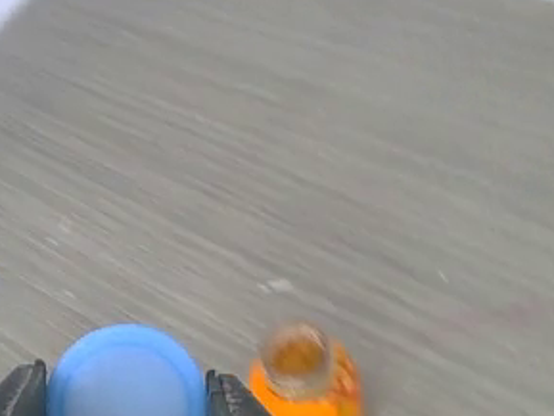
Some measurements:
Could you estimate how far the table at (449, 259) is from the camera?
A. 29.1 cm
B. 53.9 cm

B

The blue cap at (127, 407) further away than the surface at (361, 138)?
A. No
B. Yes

A

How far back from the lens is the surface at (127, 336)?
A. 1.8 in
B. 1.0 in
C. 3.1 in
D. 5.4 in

D

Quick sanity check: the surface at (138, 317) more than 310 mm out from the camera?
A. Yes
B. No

A

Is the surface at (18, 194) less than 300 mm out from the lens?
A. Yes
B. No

B

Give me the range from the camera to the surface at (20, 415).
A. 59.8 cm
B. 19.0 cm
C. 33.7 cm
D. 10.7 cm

D

